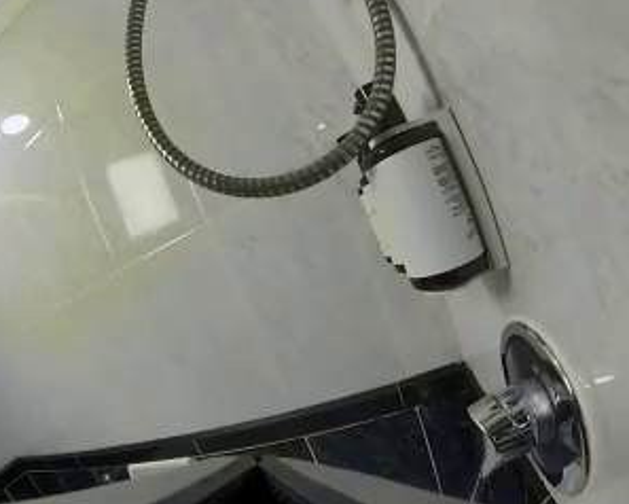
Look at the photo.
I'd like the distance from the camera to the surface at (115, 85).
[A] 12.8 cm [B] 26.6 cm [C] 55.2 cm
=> [C]
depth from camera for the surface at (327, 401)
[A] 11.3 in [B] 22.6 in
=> [B]
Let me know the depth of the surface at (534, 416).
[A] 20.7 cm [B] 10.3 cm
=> [A]
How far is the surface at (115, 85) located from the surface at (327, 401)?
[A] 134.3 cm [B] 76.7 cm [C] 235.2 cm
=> [B]
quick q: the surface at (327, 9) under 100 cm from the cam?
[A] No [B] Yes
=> [B]
